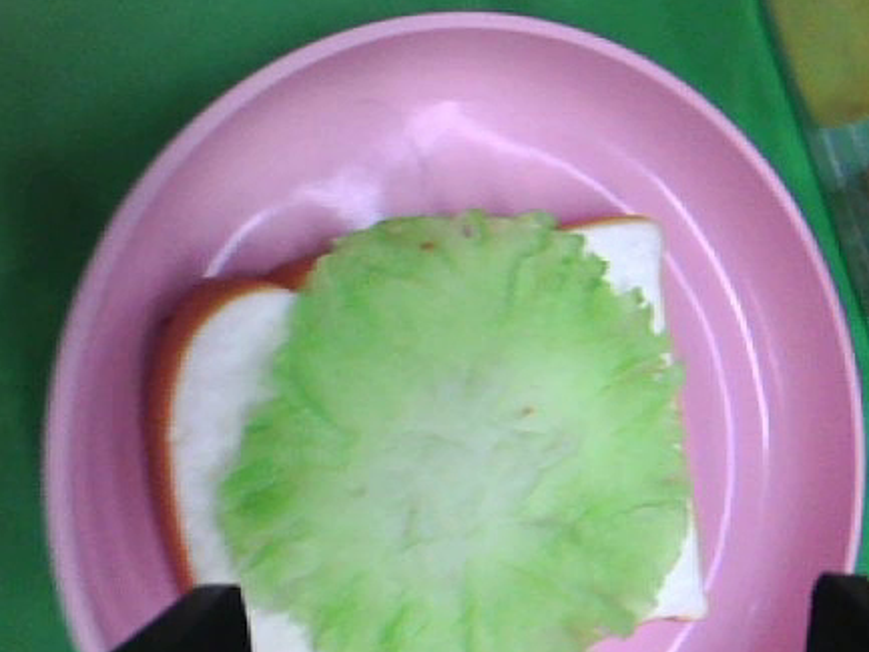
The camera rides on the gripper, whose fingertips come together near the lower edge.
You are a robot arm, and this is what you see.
Prompt: Say whether the plate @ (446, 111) is less than 200 mm from the pincer tips.
A) Yes
B) No
Response: A)

